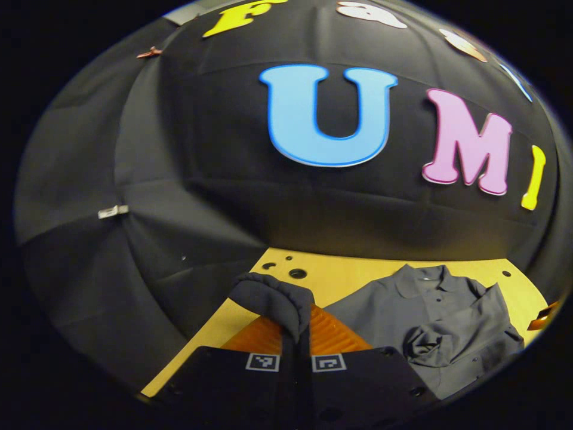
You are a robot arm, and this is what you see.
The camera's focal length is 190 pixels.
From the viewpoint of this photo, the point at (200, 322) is 23.4in away.
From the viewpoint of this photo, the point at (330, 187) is 18.8in away.
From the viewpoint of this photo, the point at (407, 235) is 19.6in away.
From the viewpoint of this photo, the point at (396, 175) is 16.1in away.
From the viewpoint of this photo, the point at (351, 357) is 2.4in away.
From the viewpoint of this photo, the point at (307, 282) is 19.8in away.
